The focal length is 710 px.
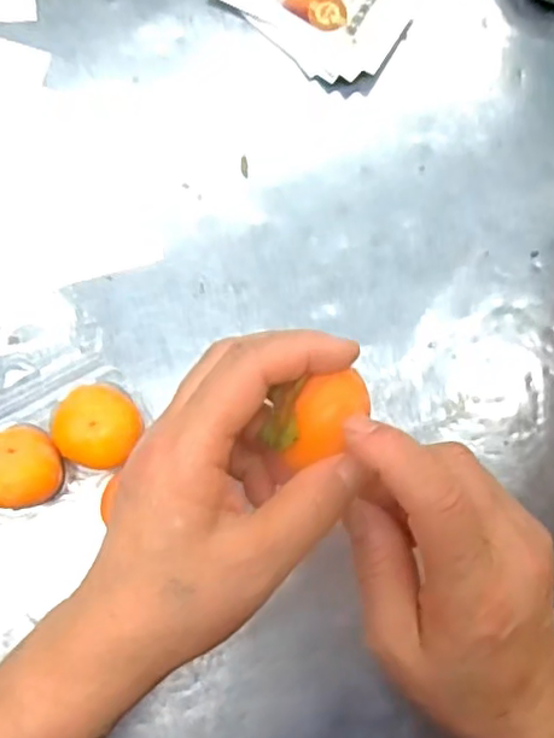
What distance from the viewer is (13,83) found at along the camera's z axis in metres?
0.497

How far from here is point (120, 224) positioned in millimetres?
487

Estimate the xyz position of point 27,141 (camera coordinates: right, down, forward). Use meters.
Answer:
(-0.163, -0.146, 0.491)

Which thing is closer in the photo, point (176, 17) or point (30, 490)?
point (30, 490)

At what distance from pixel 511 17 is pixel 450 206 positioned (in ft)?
0.489

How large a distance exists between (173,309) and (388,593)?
26.7cm

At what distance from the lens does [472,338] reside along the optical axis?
48.6 cm

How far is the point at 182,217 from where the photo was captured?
489mm

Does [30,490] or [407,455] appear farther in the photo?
[30,490]

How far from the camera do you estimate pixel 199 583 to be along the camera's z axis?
0.758 feet

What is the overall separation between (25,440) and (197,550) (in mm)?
218

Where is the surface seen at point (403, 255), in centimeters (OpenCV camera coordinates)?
(8.7, -7.5, 49.7)

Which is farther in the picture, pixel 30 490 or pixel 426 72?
pixel 426 72

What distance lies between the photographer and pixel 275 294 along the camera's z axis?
48.3cm

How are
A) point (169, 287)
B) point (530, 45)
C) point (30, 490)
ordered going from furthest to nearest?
point (530, 45)
point (169, 287)
point (30, 490)

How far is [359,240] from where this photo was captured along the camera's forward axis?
497 millimetres

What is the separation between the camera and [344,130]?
0.512 meters

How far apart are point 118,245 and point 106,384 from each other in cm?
9.9

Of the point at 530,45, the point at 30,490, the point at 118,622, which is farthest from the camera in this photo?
the point at 530,45

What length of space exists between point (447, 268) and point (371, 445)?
10.98 inches

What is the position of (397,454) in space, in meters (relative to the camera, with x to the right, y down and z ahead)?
(0.042, 0.030, 0.242)

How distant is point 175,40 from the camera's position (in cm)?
51.4

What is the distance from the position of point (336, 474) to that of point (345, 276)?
0.256 m
